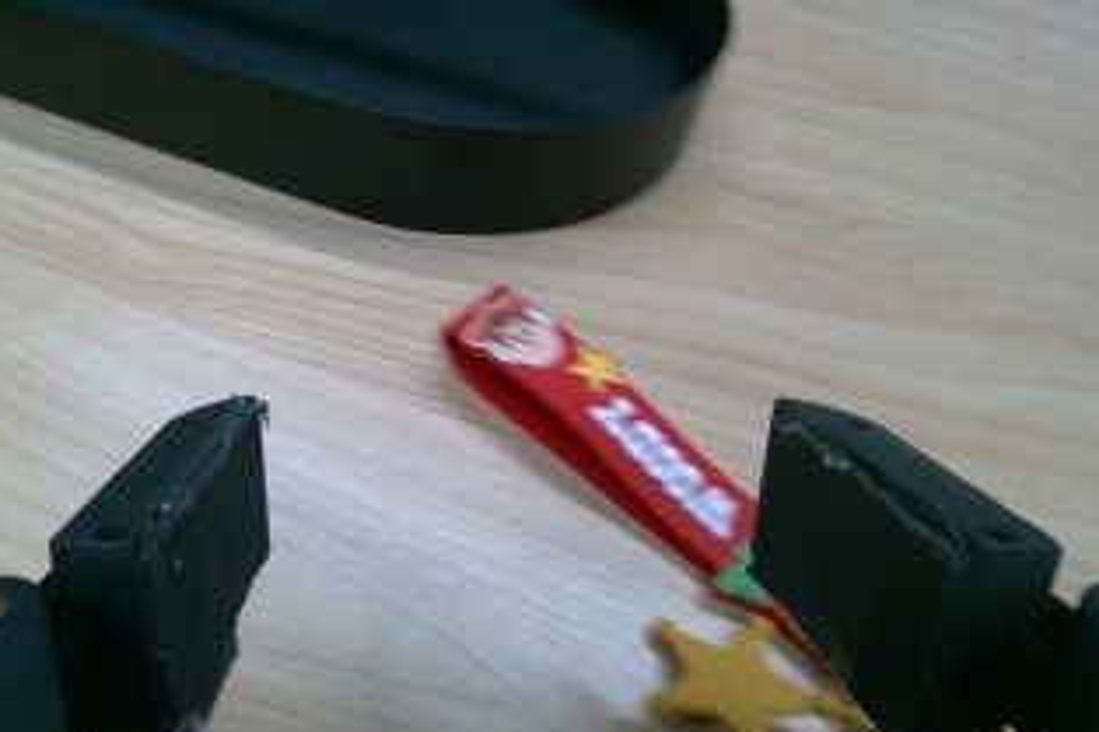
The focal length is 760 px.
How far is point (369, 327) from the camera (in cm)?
16.6
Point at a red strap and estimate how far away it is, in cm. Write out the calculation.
Location: (540, 376)
Opposite edges: (617, 501), (675, 430)
Apparent size = √((675 - 617)² + (501 - 430)²) = 92 px
Physical size ≈ 1.7 cm
Distance = focal length × physical size / apparent size = 760 × 1.7 / 92 = 14.0 cm
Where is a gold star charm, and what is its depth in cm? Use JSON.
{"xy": [726, 691], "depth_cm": 11.9}
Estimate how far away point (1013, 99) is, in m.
0.26
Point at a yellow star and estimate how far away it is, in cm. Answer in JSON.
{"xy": [593, 366], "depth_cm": 14.8}
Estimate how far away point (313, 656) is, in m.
0.12
